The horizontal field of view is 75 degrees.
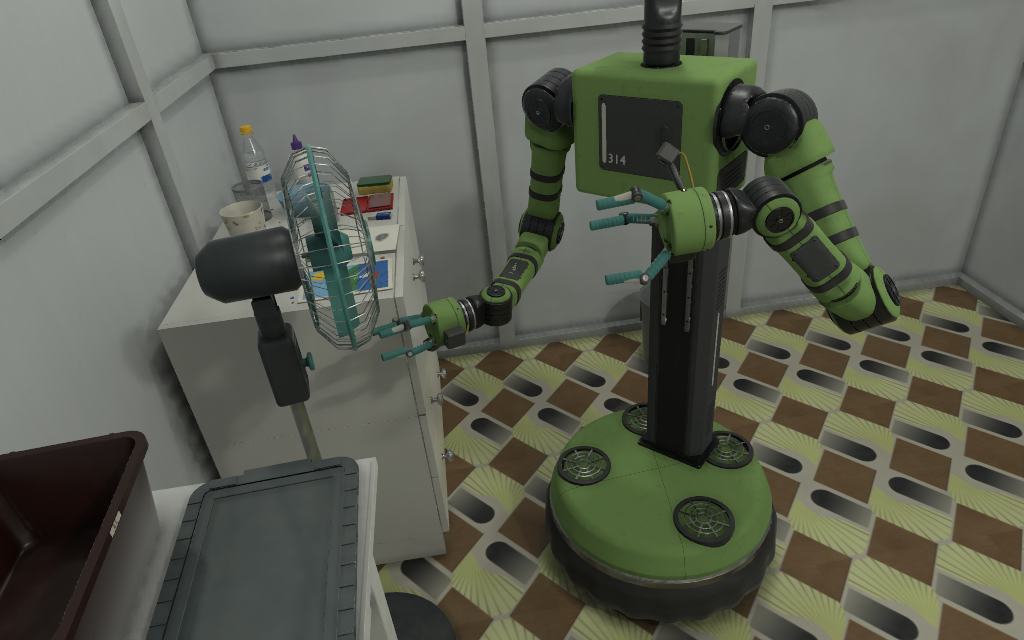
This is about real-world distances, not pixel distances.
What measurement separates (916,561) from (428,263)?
1711mm

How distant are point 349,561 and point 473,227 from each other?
5.695ft

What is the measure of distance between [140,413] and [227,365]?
186 millimetres

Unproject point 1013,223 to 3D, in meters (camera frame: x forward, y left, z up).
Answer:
(2.459, -1.834, 0.353)

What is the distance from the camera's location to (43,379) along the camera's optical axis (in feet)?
3.432

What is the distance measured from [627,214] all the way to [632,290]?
66.61 inches

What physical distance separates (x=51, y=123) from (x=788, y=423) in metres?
2.044

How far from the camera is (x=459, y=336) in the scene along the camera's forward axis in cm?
121.0

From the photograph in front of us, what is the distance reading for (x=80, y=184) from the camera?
48.40 inches

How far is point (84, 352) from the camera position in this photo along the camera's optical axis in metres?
1.167

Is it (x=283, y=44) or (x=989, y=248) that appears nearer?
(x=283, y=44)

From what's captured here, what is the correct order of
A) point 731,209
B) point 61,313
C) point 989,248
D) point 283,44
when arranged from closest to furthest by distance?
point 731,209
point 61,313
point 283,44
point 989,248

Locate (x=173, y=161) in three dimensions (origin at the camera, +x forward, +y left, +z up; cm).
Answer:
(157.6, 79.3, 37.1)

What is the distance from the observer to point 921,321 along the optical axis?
2540 millimetres

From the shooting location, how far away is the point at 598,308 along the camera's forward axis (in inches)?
103.14

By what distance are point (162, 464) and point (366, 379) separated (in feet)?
1.458

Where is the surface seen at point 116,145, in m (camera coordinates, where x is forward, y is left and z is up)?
(1.312, 0.772, 0.341)

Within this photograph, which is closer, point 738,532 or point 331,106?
point 738,532

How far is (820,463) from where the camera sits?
6.477ft

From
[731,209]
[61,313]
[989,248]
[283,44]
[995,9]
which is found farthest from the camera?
[989,248]

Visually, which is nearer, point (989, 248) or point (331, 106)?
point (331, 106)

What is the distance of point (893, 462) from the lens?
1.953 meters

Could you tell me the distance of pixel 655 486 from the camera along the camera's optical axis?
5.363 feet
